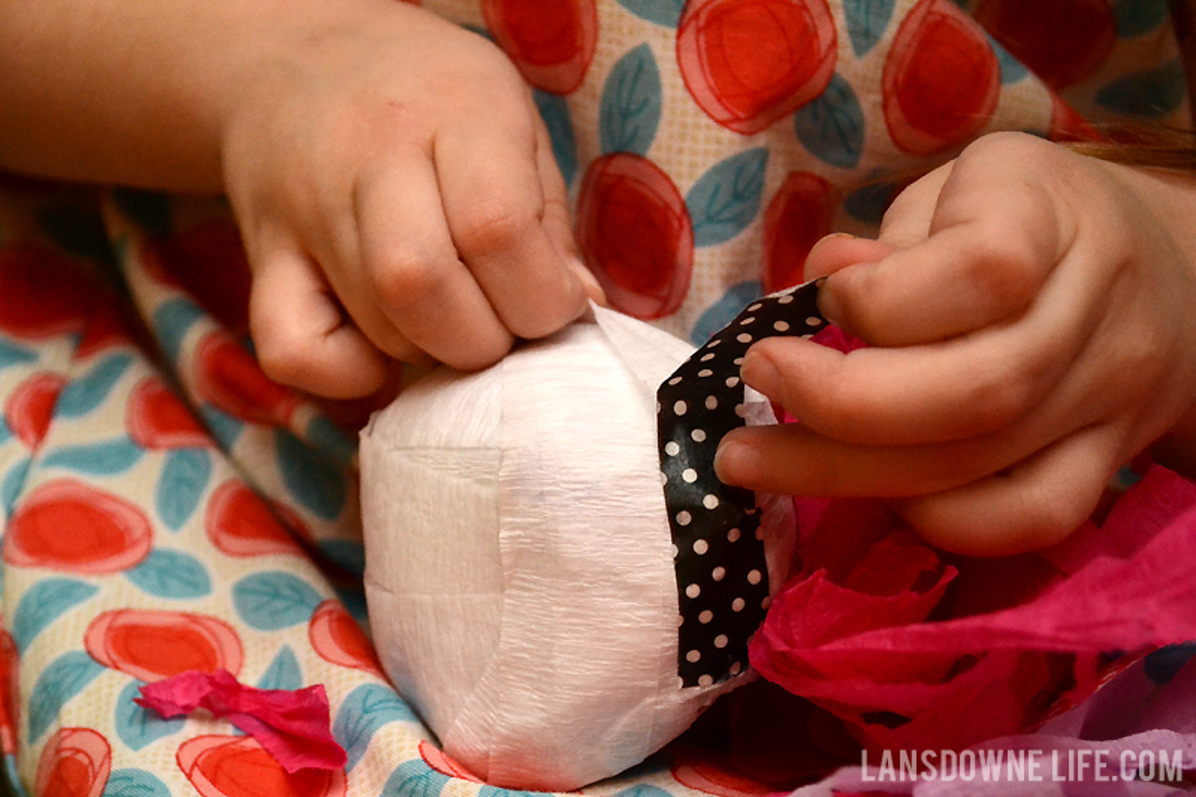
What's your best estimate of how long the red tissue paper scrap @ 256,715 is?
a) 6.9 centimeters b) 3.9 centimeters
b

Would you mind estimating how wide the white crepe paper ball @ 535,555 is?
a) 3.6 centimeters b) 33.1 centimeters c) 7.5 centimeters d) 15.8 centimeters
c

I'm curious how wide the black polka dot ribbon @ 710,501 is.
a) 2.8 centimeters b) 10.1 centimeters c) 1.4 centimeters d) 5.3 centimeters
c

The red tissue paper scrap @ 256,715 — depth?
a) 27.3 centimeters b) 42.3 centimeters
a

